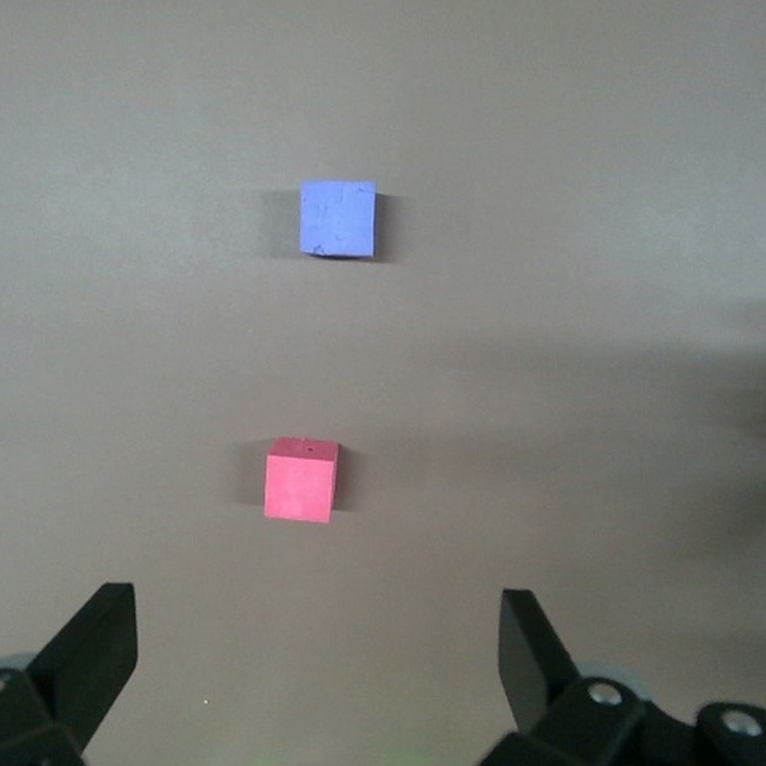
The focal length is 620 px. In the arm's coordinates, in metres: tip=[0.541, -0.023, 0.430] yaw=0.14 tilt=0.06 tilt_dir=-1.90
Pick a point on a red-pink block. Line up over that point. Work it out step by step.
Red-pink block: at (300, 463)
Going straight down, the gripper lands at: (360, 389)
Offset right in the picture ≈ -0.053 m
Offset up in the picture ≈ -0.057 m
Picture right, in the arm's axes = (cos(yaw), sin(yaw)) = (cos(0.14), sin(0.14)) = (0.990, 0.140)
Picture up, in the arm's axes = (-sin(yaw), cos(yaw)) = (-0.140, 0.990)
Move = offset right × picture right + offset up × picture up = -0.053 × (0.990, 0.140) + (-0.057) × (-0.140, 0.990) = (-0.044, -0.064) m
Goal = tip + move = (0.541, -0.023) + (-0.044, -0.064) = (0.497, -0.087) m
Length of the move = √((-0.044)² + (-0.064)²) = 0.078 m
Lined up before the move (within 0.02 m)? 0.078 ≥ 0.02, so no
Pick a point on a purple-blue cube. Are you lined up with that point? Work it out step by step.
Purple-blue cube: at (337, 208)
Going straight down, the gripper lands at: (360, 389)
Offset right in the picture ≈ -0.013 m
Offset up in the picture ≈ 0.160 m
Picture right, in the arm's axes = (cos(yaw), sin(yaw)) = (cos(0.14), sin(0.14)) = (0.990, 0.140)
Picture up, in the arm's axes = (-sin(yaw), cos(yaw)) = (-0.140, 0.990)
Move = offset right × picture right + offset up × picture up = -0.013 × (0.990, 0.140) + 0.160 × (-0.140, 0.990) = (-0.035, 0.157) m
Goal = tip + move = (0.541, -0.023) + (-0.035, 0.157) = (0.506, 0.134) m
Length of the move = √((-0.035)² + 0.157²) = 0.161 m
Lined up (within 0.02 m)? 0.161 ≥ 0.02, so no
